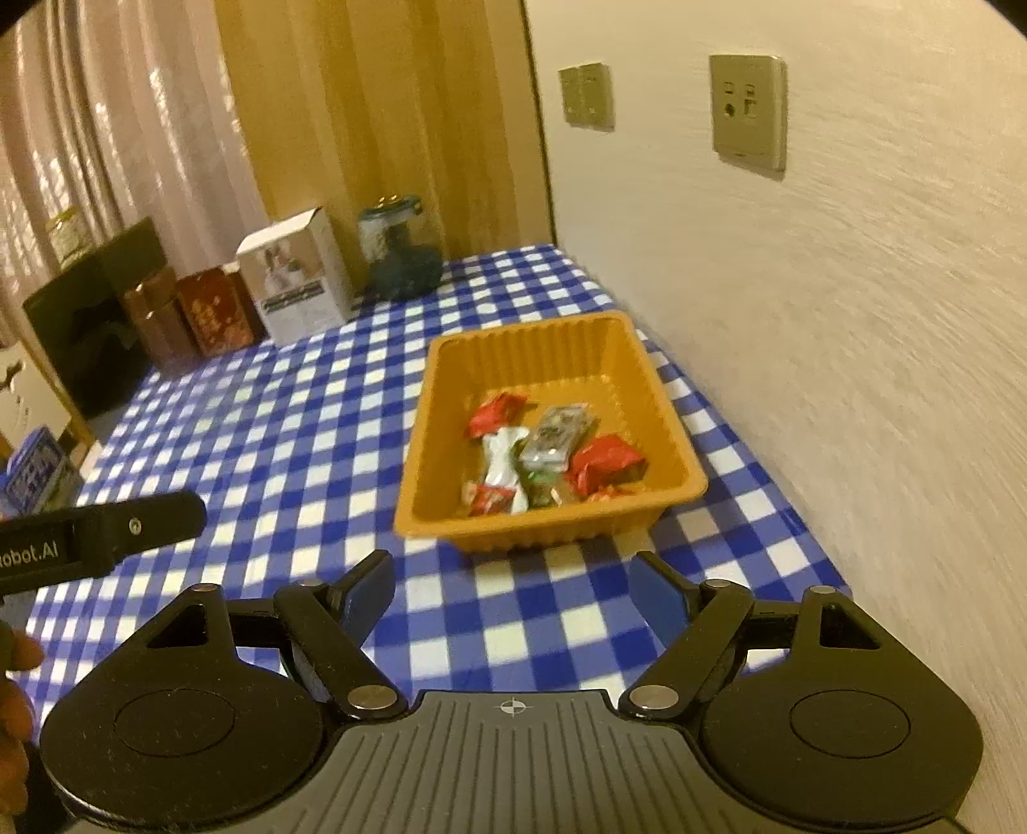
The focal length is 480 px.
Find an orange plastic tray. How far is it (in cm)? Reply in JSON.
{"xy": [594, 360], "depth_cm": 51.5}
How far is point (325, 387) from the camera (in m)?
0.608
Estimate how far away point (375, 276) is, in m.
0.738
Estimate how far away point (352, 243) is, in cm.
78.1
